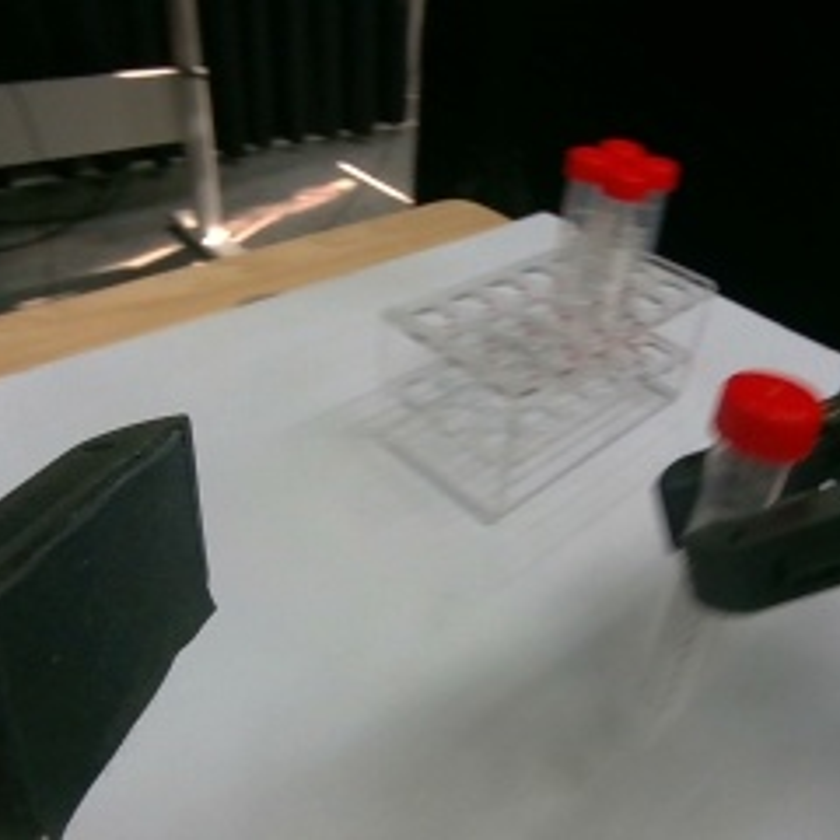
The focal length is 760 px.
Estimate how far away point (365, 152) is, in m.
2.440
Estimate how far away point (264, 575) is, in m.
0.301
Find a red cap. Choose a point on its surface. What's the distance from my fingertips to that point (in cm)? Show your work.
Where the fingertips would meet: pixel (555, 471), depth: about 11.4 cm
Red cap: pixel (771, 411), depth: about 15.0 cm
Ahead = object depth - fingertip depth = 15.0 - 11.4 = 3.6 cm
Right of the fingertips: about 4.6 cm
Down from the fingertips: about -0.9 cm
Straight-line distance = sqrt(ahead^2 + right^2 + down^2) = sqrt(3.6^2 + 4.6^2 + (-0.9)^2) = 5.9 cm
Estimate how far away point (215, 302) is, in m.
0.497
